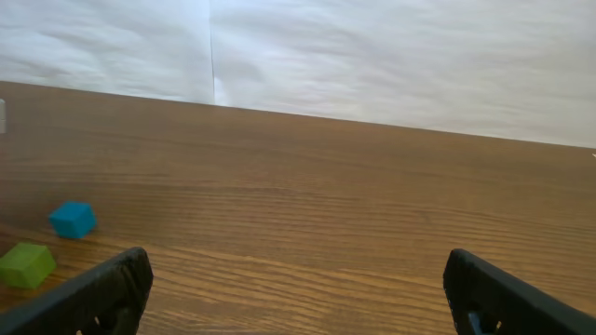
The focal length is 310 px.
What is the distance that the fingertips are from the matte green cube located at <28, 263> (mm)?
The matte green cube located at <28, 263> sits 279 millimeters from the gripper's fingertips.

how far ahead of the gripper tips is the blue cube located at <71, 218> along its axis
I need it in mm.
Looking down the gripper's axis, the fingertips are behind the blue cube located at <71, 218> by 169 millimeters.

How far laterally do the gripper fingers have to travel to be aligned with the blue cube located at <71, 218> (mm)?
The horizontal offset in the image from the tool tip to the blue cube located at <71, 218> is 232 millimeters to the left.

